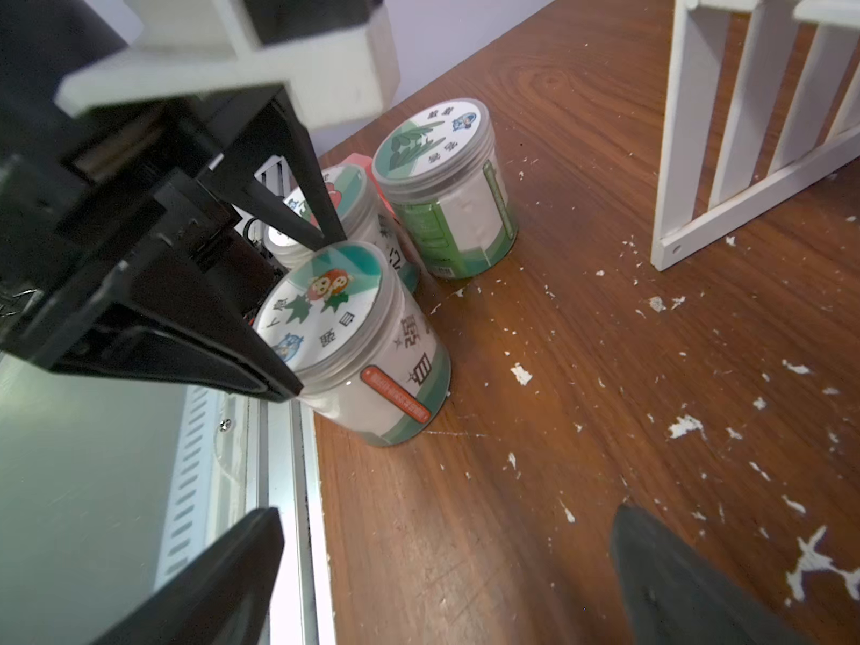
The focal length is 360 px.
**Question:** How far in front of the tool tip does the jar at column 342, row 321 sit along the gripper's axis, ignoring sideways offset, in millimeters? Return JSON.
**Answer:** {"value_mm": 95}

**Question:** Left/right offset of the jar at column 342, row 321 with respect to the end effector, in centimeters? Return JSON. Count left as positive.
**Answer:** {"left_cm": 5.0}

